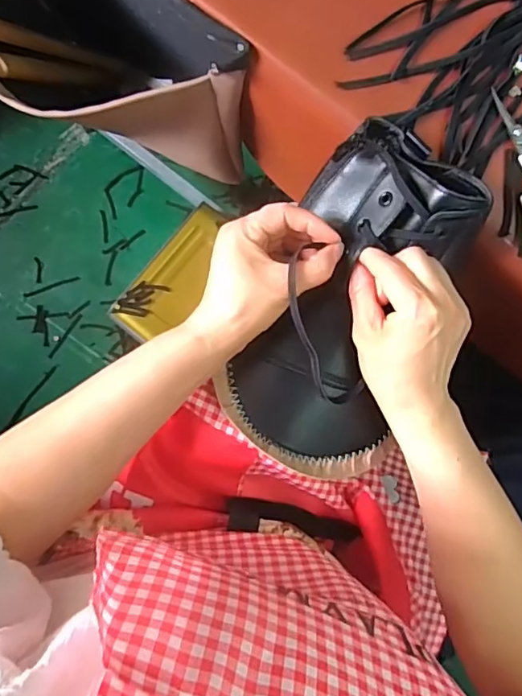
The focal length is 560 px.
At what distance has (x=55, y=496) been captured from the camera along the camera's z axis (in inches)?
13.76

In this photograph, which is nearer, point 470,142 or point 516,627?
point 516,627

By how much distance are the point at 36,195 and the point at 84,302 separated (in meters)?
0.24

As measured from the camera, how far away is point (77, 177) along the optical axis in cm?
108.7

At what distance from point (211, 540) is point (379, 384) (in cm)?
15.7

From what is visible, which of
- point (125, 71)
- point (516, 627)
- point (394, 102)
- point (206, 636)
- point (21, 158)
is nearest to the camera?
point (206, 636)

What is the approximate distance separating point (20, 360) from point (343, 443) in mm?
799

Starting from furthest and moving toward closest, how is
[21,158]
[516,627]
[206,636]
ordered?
1. [21,158]
2. [516,627]
3. [206,636]

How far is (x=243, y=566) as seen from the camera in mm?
351

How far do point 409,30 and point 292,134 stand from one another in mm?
122

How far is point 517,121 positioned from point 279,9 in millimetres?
202

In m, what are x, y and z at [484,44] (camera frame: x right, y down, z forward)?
(0.174, -0.236, 0.411)

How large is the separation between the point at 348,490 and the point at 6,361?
819 mm

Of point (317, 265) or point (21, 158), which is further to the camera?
point (21, 158)

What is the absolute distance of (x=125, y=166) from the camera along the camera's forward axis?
1083 millimetres

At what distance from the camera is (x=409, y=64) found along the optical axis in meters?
0.40

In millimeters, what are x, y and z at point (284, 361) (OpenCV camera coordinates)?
(17, 9, 410)

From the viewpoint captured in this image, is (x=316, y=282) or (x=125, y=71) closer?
(x=316, y=282)

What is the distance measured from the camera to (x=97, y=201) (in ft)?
3.57

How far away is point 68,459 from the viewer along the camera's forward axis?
1.137 feet

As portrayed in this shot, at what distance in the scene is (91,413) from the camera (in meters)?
0.35

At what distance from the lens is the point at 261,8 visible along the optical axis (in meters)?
0.40

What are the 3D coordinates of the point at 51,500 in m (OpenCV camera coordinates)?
(-0.127, 0.092, 0.348)
